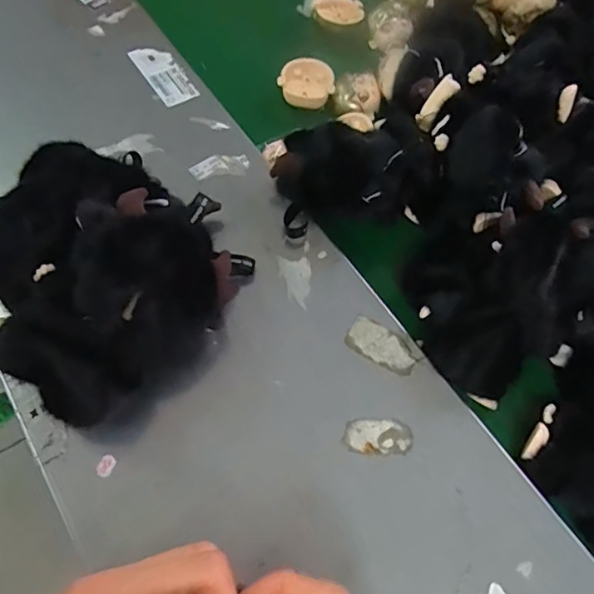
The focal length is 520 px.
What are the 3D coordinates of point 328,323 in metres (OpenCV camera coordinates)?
(0.021, 0.018, 0.356)

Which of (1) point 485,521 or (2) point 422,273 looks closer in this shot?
(1) point 485,521

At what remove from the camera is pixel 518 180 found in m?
0.37

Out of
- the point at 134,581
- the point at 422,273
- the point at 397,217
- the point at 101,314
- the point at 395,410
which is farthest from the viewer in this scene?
the point at 397,217

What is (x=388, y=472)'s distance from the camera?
0.31 meters

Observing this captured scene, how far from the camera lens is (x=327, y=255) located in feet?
1.25

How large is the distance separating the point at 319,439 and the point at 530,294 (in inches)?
6.19

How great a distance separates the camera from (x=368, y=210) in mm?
385

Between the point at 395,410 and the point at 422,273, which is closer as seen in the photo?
the point at 395,410

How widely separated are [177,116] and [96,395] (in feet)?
0.85

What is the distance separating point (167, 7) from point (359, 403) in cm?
50.4

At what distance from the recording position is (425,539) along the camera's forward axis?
0.979 feet

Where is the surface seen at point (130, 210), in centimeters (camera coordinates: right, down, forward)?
(-9.9, -5.1, 30.7)

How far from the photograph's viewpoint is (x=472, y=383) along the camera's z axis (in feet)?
1.11

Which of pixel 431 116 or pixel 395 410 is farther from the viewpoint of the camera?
pixel 431 116

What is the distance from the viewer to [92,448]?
12.28 inches

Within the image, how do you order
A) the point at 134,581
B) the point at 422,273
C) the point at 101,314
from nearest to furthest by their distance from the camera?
the point at 134,581 → the point at 101,314 → the point at 422,273

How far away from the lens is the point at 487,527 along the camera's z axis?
0.986ft

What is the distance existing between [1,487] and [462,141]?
1.00 meters

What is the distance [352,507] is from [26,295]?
0.728 ft

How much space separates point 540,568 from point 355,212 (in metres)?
0.25

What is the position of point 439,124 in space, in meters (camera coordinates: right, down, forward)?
(0.112, -0.136, 0.409)

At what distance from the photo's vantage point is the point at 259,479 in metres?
0.31
